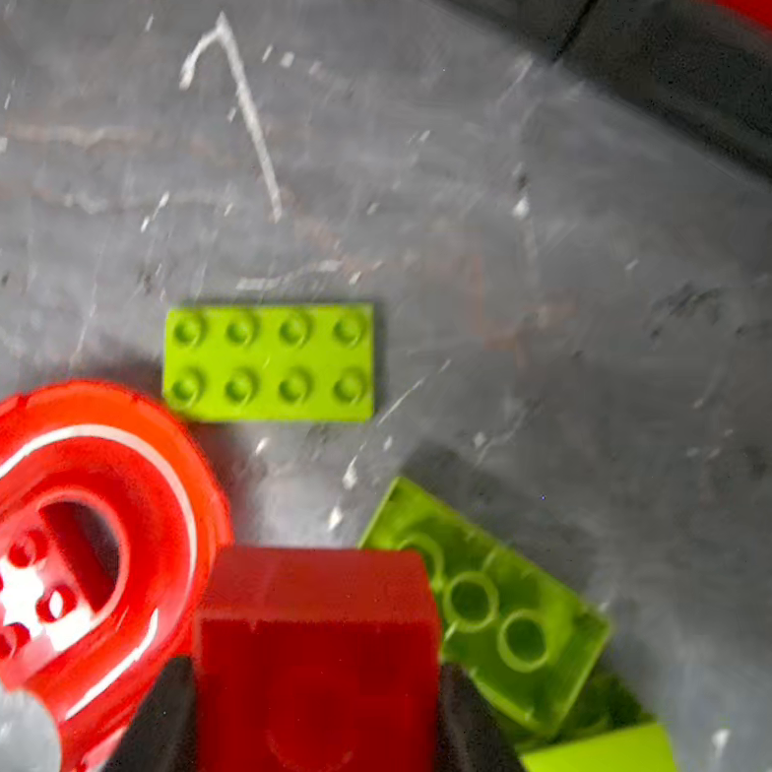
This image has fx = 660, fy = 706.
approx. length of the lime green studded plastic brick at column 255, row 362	6.4 cm.
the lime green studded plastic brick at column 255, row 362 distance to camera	20.0 cm.
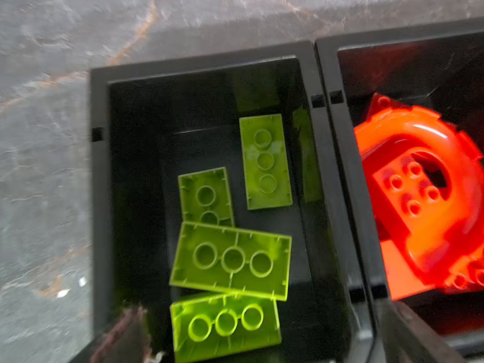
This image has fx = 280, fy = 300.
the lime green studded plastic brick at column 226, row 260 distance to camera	16.1 cm.
